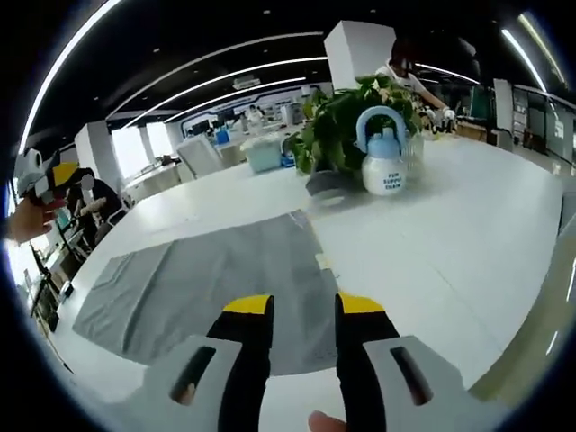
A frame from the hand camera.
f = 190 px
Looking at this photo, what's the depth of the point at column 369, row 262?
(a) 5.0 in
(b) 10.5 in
(b)

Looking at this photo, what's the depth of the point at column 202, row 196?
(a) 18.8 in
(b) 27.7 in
(b)

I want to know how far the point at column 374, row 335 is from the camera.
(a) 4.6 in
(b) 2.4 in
(b)

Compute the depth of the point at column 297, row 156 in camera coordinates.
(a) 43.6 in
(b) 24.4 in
(b)

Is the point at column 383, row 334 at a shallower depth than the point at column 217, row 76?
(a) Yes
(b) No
(a)

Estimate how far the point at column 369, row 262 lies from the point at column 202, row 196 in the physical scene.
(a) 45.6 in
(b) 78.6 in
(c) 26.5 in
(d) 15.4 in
(c)

